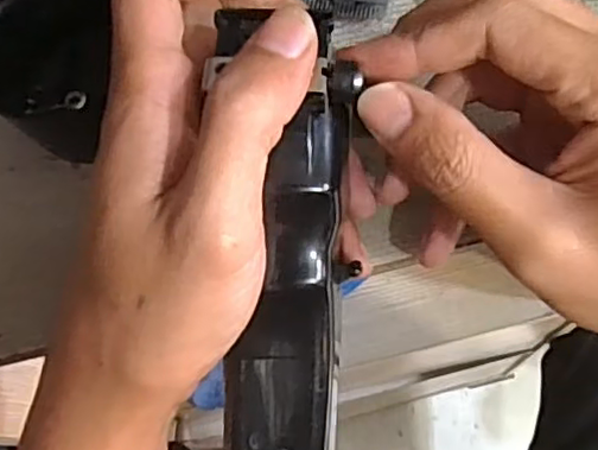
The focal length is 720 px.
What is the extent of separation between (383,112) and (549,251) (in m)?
0.06

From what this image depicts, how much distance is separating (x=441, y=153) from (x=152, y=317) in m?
0.09

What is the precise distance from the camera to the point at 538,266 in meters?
0.20

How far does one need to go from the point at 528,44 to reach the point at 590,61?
0.056 ft

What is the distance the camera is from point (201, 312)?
0.660ft

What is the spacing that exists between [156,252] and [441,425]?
3.162 ft

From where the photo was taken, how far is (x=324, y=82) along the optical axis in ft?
0.69

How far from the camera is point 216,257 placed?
0.643 ft

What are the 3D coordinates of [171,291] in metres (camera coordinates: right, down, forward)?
(-0.032, 0.017, 0.199)

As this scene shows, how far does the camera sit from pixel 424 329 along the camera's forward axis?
0.53m

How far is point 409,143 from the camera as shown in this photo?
8.20 inches

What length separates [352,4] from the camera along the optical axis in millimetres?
296

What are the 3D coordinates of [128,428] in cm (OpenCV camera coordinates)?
(-4.7, 5.7, 22.3)

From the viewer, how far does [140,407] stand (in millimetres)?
218

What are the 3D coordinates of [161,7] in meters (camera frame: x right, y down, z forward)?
(-0.041, -0.065, 0.217)

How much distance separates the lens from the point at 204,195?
0.19m

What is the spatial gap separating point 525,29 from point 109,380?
149mm
